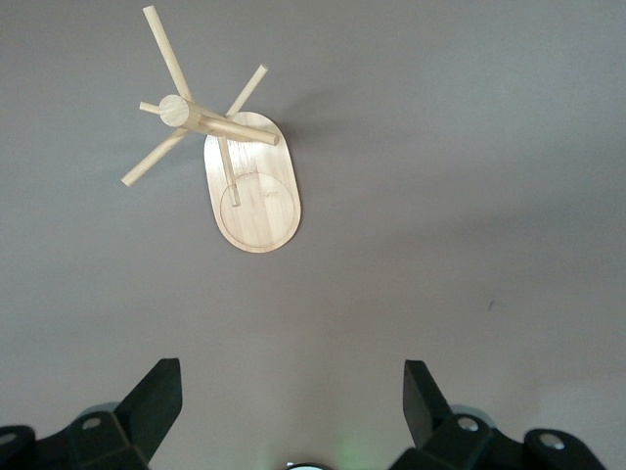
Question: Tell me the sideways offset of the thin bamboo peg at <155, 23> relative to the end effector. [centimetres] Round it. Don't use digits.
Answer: Left: twelve centimetres.

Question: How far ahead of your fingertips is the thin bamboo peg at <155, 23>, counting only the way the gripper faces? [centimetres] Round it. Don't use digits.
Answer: Sixteen centimetres.

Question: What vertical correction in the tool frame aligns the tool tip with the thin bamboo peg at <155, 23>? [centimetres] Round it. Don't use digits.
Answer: Up: twenty-two centimetres.

